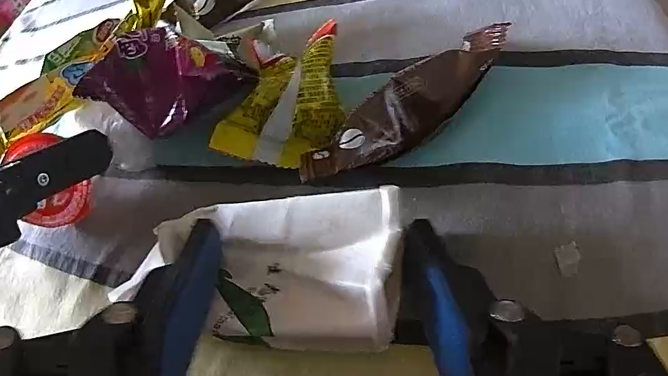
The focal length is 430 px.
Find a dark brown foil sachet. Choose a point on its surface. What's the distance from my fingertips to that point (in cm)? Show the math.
Where the fingertips would meet: pixel (312, 243), depth ≈ 12.9 cm
Dark brown foil sachet: pixel (397, 117), depth ≈ 13.7 cm
Ahead = object depth − fingertip depth = 13.7 − 12.9 = 0.8 cm
Right of the fingertips ≈ 2.8 cm
Down from the fingertips ≈ -3.9 cm
Straight-line distance = √(ahead² + right² + down²) = √(0.8² + 2.8² + (-3.9)²) = 4.9 cm
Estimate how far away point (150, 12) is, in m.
0.197
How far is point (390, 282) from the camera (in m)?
0.100
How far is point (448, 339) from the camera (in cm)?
7.6
